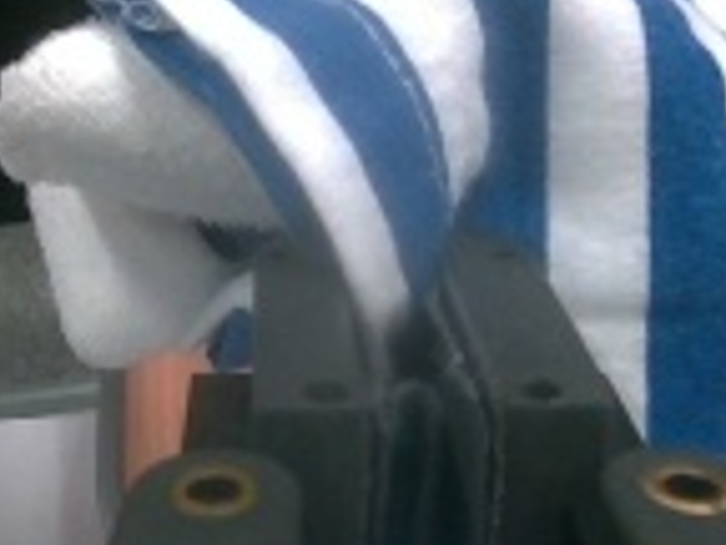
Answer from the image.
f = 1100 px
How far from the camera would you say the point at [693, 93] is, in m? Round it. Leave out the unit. 0.12
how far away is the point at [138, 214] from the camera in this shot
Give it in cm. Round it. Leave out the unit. 12
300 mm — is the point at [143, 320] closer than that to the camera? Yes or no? Yes
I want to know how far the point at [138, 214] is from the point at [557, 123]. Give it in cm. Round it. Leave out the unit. 5
